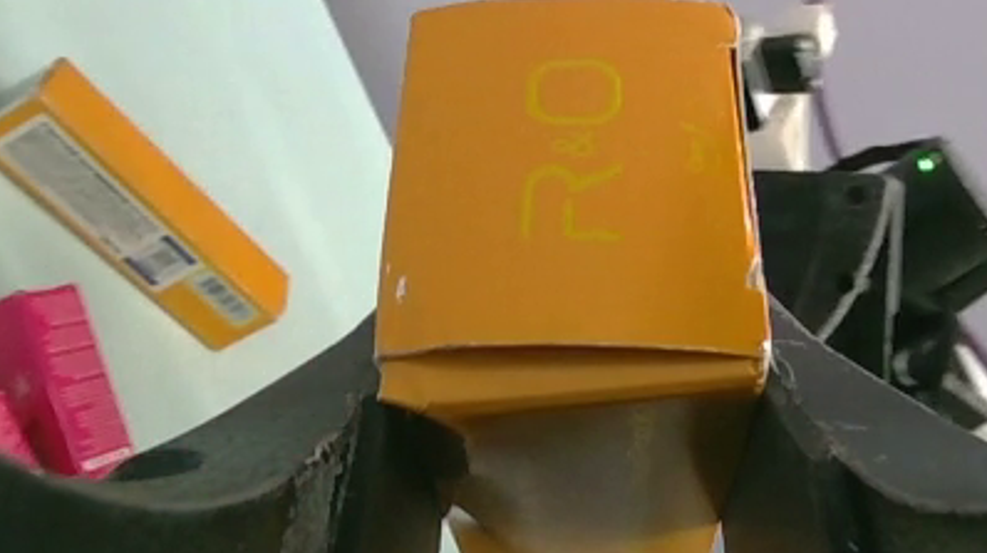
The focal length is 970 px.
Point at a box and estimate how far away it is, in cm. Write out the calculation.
Location: (75, 154)
Edges: (13, 95), (259, 329)
Size in pixels = √((259 - 13)² + (329 - 95)²) = 340 px
Physical size ≈ 18.6 cm
Distance from the camera = focal length · physical size / size in pixels = 970 · 18.6 / 340 = 53.1 cm
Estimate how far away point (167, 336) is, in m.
0.56
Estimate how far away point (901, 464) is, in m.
0.07
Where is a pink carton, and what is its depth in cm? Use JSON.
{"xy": [35, 340], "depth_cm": 43.1}
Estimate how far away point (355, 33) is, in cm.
101.3
